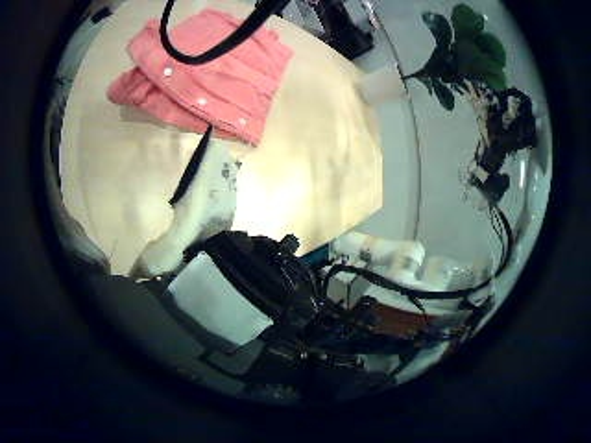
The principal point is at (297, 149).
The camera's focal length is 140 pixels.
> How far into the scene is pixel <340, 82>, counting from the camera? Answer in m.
Maybe 0.520 metres.
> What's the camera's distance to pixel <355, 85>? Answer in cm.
59.7 centimetres.
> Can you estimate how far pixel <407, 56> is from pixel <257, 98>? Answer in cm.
About 138.6 centimetres, straight-line.
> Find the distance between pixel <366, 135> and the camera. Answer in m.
Around 0.598 metres.
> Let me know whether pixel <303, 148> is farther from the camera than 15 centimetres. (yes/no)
yes
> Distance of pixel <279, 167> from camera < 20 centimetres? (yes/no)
no
